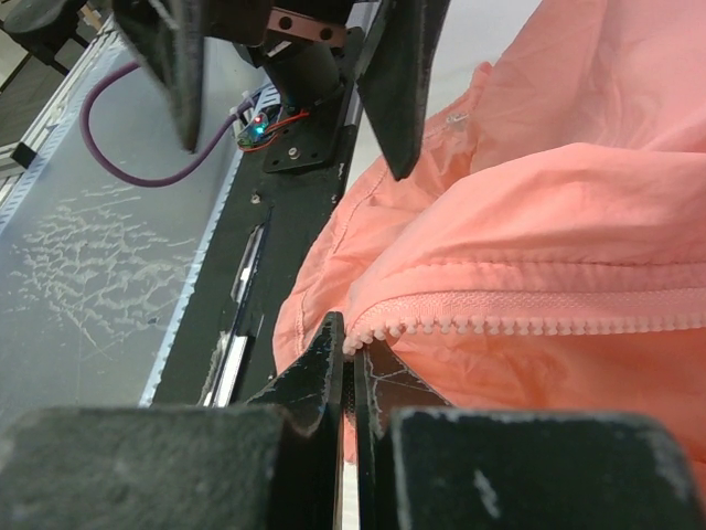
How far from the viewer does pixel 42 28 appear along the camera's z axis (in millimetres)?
1500

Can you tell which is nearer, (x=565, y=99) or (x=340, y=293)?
(x=565, y=99)

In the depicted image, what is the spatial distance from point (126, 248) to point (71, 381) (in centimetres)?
13.2

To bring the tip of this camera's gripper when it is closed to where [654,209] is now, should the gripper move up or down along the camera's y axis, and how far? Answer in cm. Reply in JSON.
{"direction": "up", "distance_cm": 2.9}

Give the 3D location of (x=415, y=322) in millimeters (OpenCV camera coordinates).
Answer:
(13, 12, 96)

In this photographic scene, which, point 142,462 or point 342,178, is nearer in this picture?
point 142,462

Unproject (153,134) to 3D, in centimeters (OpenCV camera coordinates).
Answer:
(-23.8, -15.6, 57.0)

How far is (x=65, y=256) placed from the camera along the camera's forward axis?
19.52 inches

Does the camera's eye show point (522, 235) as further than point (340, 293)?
No

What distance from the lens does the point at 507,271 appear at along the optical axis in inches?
3.84

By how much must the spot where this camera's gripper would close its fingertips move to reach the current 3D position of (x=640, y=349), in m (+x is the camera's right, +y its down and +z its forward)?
(0.133, 0.021, 0.067)

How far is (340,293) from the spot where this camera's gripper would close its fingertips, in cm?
17.6

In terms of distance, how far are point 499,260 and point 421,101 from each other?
0.097 meters

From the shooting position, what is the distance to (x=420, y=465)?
0.104ft

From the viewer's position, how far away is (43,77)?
364.3cm

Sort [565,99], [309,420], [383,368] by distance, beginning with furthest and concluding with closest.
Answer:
[565,99] > [383,368] > [309,420]

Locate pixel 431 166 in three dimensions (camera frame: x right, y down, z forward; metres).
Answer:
(0.055, -0.068, 0.330)

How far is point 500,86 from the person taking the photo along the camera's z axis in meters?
0.278

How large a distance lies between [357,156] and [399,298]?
1.068ft

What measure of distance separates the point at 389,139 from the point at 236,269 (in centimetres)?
23.2

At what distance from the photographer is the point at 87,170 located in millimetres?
585

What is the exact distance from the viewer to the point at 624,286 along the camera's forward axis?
9.7 centimetres

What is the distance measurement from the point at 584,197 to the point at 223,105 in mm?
515

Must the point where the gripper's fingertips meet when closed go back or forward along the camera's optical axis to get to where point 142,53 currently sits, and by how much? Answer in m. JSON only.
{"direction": "forward", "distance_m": 0.019}

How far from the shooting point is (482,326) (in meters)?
0.094

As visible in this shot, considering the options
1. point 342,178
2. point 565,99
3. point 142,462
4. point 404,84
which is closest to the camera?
point 142,462

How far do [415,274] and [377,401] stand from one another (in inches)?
1.27
